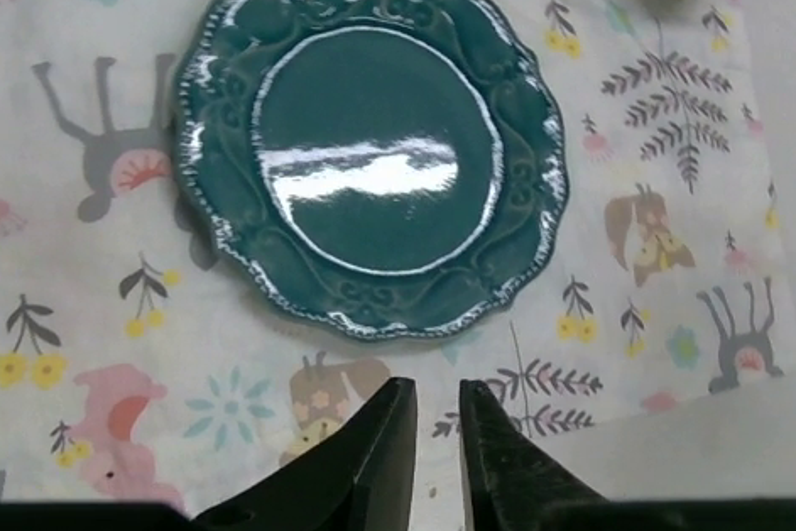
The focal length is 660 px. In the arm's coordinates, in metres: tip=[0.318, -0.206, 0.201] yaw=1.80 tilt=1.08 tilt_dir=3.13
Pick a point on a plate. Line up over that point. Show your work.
Plate: pixel (370, 141)
Where the gripper would land: (291, 401)
Error right in the image ≈ 0.035 m
Error up in the image ≈ 0.133 m
Image right, in the arm's axes = (cos(yaw), sin(yaw)) = (cos(1.80), sin(1.80)) = (-0.227, 0.974)
Image up, in the arm's axes = (-sin(yaw), cos(yaw)) = (-0.974, -0.227)
Move = error right × image right + error up × image up = 0.035 × (-0.227, 0.974) + 0.133 × (-0.974, -0.227) = (-0.137, 0.004) m
Target = tip + move = (0.318, -0.206) + (-0.137, 0.004) = (0.181, -0.202) m
Distance to move = √((-0.137)² + 0.004²) = 0.137 m
Already lined up (within 0.02 m)? 0.137 ≥ 0.02, so no
